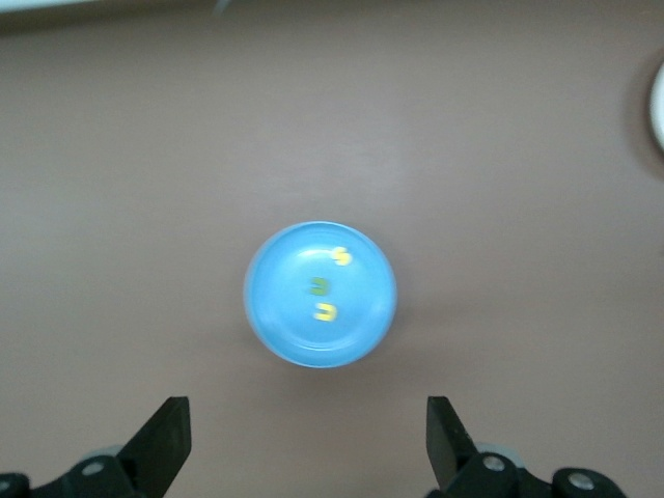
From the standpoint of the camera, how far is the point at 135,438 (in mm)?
118

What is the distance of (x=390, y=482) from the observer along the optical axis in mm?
571

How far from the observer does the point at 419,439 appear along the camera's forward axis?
1.858 ft

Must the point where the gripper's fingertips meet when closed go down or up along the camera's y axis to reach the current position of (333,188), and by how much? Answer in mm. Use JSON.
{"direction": "up", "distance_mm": 152}

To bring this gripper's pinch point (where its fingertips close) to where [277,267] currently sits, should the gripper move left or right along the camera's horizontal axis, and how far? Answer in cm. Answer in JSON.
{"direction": "left", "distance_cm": 6.9}

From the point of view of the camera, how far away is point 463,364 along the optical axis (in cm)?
56.0

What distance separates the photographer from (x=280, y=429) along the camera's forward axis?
0.571 metres

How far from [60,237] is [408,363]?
52.3 cm

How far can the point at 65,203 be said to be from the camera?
0.563 metres

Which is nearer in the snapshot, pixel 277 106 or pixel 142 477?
pixel 142 477

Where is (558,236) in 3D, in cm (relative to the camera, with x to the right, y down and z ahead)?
(30.6, -2.4, 54.7)

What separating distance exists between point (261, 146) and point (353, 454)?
17.81 inches

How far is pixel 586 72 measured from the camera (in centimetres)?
53.5

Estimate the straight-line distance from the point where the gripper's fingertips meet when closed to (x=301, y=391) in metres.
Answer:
0.427

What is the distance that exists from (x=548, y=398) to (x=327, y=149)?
0.464 meters

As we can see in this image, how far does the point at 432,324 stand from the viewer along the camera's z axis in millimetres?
558

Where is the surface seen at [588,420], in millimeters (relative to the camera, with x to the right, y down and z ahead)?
(356, 235, 559)

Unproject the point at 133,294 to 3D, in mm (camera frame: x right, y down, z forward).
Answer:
(-286, 58, 567)

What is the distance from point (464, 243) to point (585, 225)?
0.549 ft

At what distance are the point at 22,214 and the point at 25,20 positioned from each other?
26.6 cm

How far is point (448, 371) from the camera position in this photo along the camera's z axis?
561 mm

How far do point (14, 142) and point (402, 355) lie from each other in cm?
62.1

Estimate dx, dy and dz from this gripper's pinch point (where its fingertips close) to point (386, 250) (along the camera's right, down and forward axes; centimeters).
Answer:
(8.1, -6.6, 39.1)
